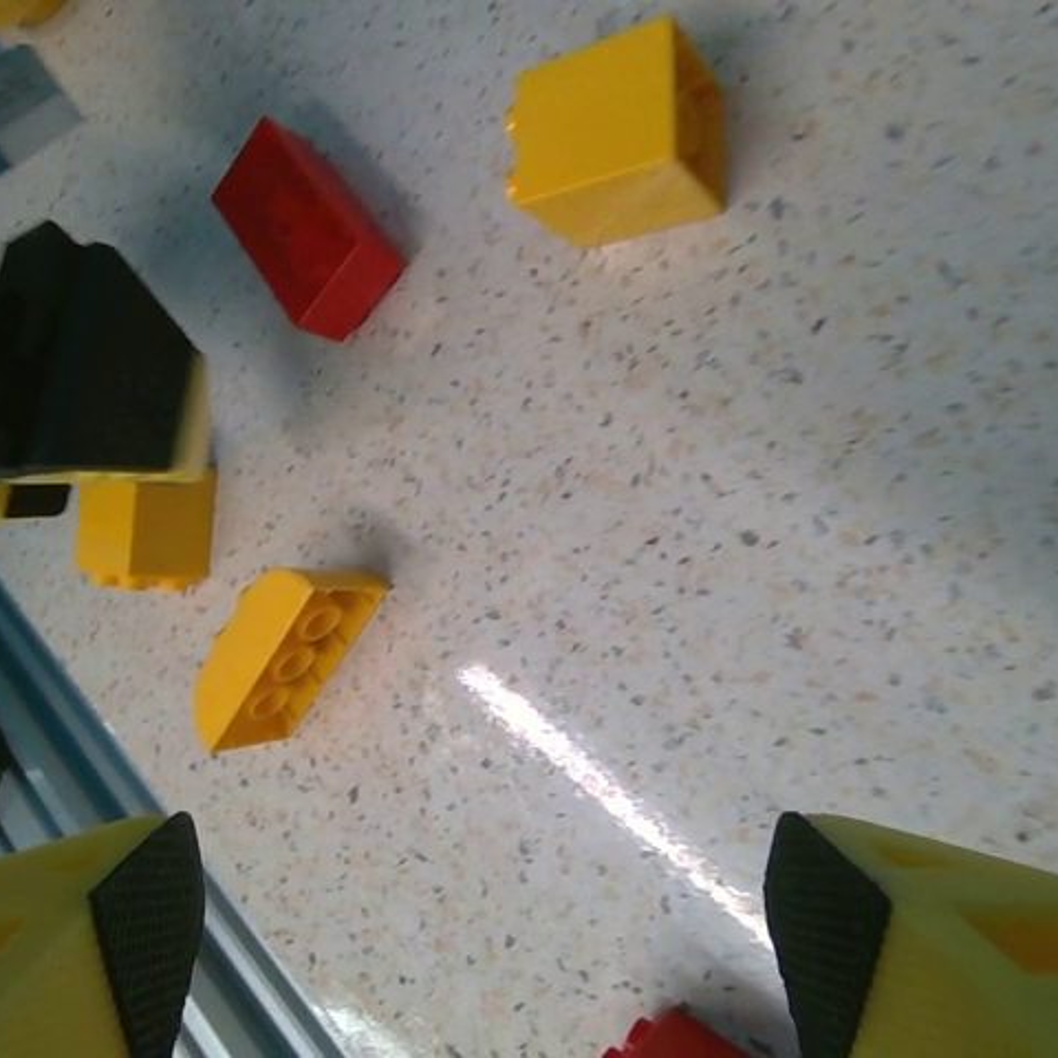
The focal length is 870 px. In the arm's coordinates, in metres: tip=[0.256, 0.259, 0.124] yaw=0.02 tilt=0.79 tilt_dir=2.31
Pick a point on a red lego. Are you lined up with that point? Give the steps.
Red lego: at (318, 247)
Where the gripper would land if it went straight down: (772, 740)
Gap right in the image ≈ -0.111 m
Gap up in the image ≈ 0.132 m
Image right, in the arm's axes = (cos(yaw), sin(yaw)) = (cos(0.02), sin(0.02)) = (1.000, 0.020)
Image up, in the arm's axes = (-sin(yaw), cos(yaw)) = (-0.020, 1.000)
Move = gap right × image right + gap up × image up = -0.111 × (1.000, 0.020) + 0.132 × (-0.020, 1.000) = (-0.114, 0.130) m
Goal = tip + move = (0.256, 0.259) + (-0.114, 0.130) = (0.142, 0.389) m
Distance to move = √((-0.114)² + 0.130²) = 0.173 m
Lined up (within 0.02 m)? 0.173 ≥ 0.02, so no
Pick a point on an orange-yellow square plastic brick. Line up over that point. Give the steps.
Orange-yellow square plastic brick: at (298, 622)
Where the gripper would land if it went straight down: (772, 740)
Gap right in the image ≈ -0.118 m
Gap up in the image ≈ 0.027 m
Image right, in the arm's axes = (cos(yaw), sin(yaw)) = (cos(0.02), sin(0.02)) = (1.000, 0.020)
Image up, in the arm's axes = (-sin(yaw), cos(yaw)) = (-0.020, 1.000)
Move = gap right × image right + gap up × image up = -0.118 × (1.000, 0.020) + 0.027 × (-0.020, 1.000) = (-0.119, 0.025) m
Goal = tip + move = (0.256, 0.259) + (-0.119, 0.025) = (0.137, 0.284) m
Distance to move = √((-0.119)² + 0.025²) = 0.122 m
Lined up before the move (within 0.02 m)? 0.122 ≥ 0.02, so no
